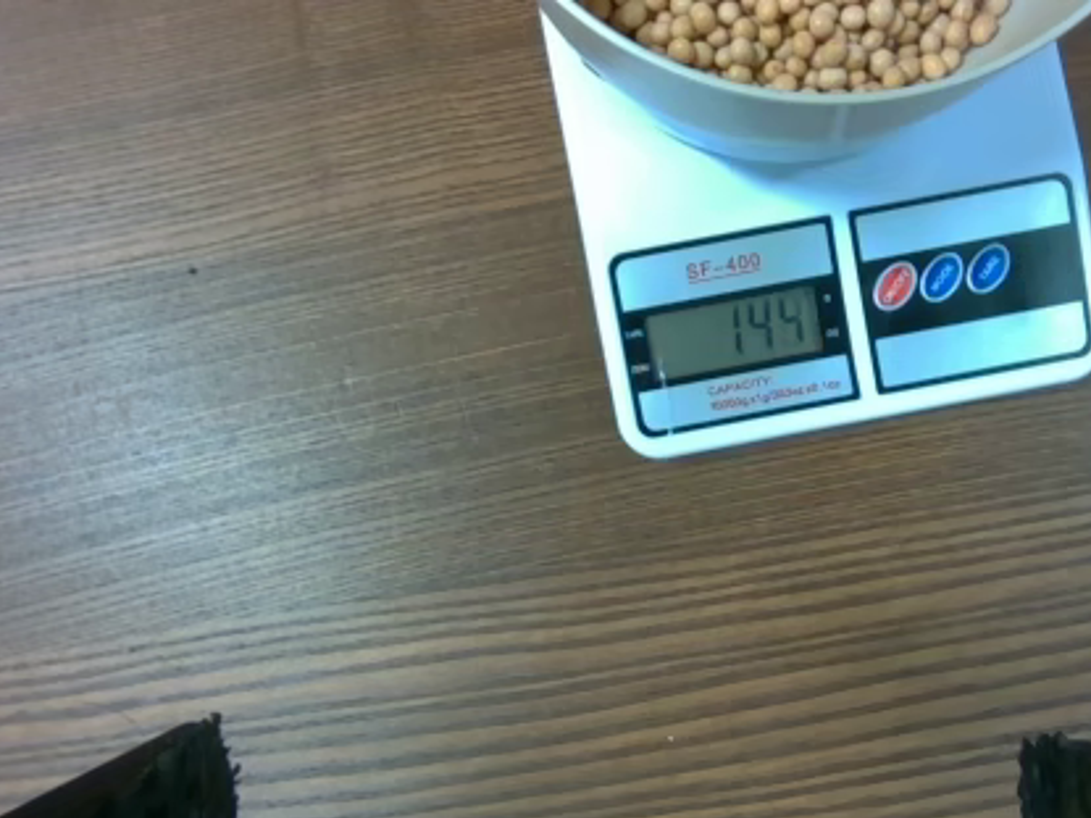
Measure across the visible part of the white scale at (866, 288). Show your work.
Real size ~ 15.1 cm
Edge pixels: (586, 243), (1080, 153)
Size in pixels = sqrt((1080 - 586)**2 + (243 - 153)**2) = 502 px
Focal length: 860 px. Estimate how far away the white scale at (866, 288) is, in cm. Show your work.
Distance from the camera = focal length * real size / size in pixels = 860 * 15.1 / 502 = 25.9 cm
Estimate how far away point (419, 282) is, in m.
0.278
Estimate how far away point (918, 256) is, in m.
0.256
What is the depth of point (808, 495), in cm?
27.4
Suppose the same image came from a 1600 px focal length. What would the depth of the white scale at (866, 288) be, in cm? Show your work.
Distance from the camera = focal length * real size / size in pixels = 1600 * 15.1 / 502 = 48.1 cm
